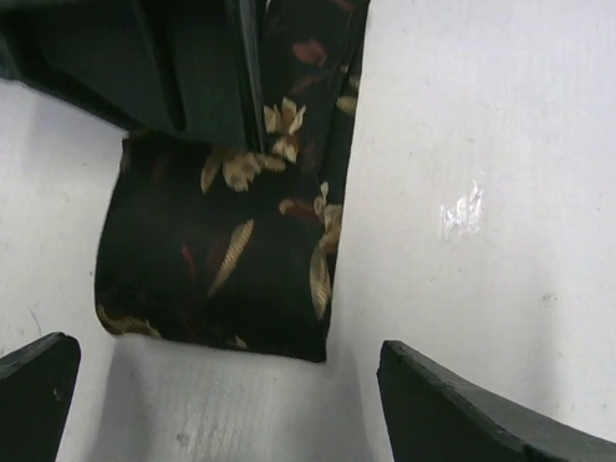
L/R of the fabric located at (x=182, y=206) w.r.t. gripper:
Left
